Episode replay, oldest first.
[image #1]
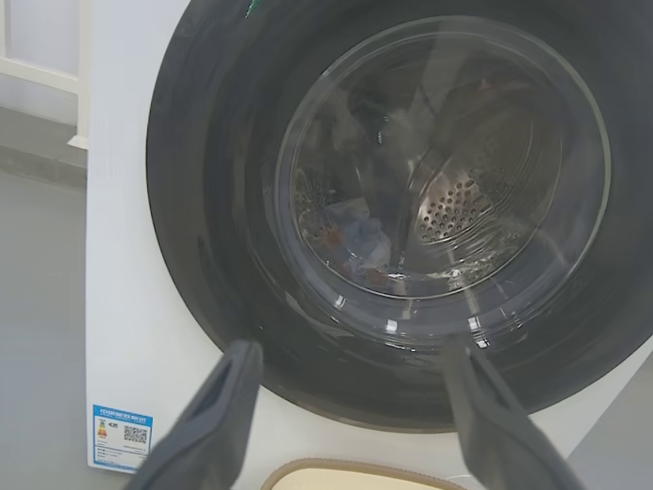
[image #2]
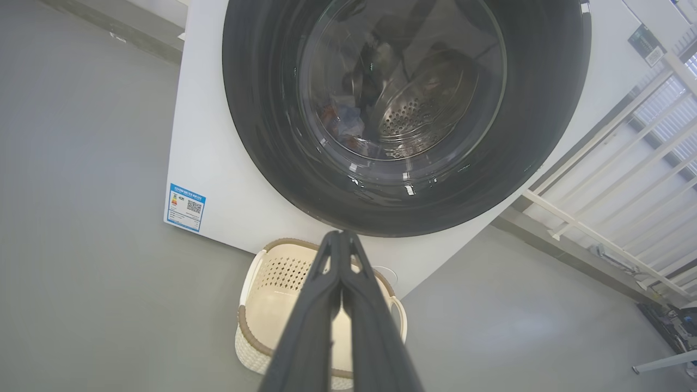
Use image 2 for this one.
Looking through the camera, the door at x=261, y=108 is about 374 millimetres away.
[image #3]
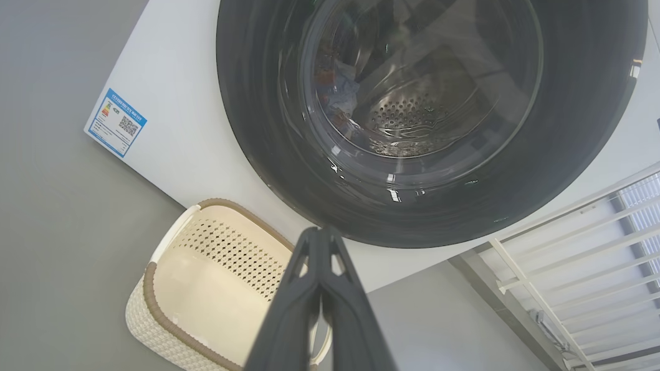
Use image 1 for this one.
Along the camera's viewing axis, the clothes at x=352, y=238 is 448 millimetres out.
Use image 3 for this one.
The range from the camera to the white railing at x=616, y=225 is 1337 millimetres.
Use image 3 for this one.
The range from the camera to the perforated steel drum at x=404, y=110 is 430 millimetres.
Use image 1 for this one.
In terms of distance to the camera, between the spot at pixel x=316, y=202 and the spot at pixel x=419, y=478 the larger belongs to the spot at pixel x=419, y=478.
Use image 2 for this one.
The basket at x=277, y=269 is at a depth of 543 millimetres.
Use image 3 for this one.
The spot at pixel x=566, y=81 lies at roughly 338 millimetres from the camera.
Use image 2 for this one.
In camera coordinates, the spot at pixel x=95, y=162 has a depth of 549 millimetres.
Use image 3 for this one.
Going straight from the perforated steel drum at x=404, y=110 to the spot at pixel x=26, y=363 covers 529 millimetres.
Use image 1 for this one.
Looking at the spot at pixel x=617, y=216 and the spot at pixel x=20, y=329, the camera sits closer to the spot at pixel x=617, y=216.
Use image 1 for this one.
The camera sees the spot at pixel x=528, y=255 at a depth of 435 millimetres.
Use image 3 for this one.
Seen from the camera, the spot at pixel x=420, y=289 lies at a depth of 1151 millimetres.
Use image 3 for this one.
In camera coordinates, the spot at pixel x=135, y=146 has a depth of 501 millimetres.
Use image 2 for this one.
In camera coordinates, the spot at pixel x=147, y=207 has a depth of 537 millimetres.
